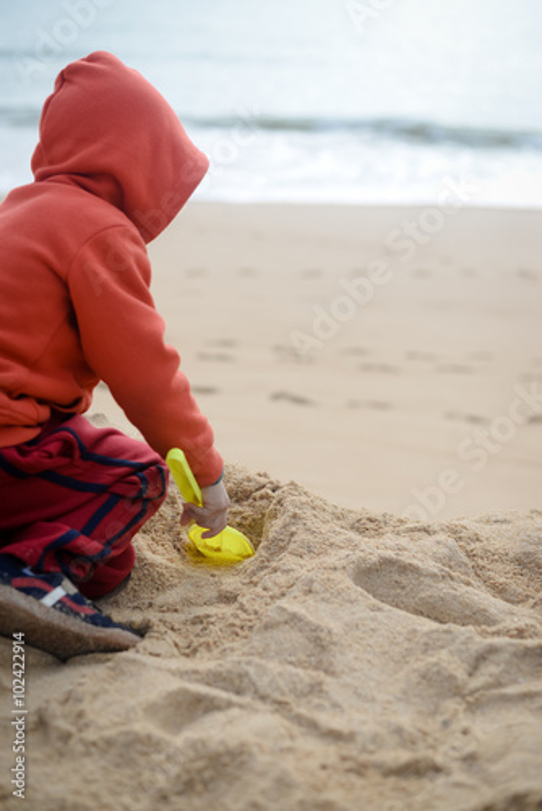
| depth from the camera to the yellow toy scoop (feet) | 5.0 |
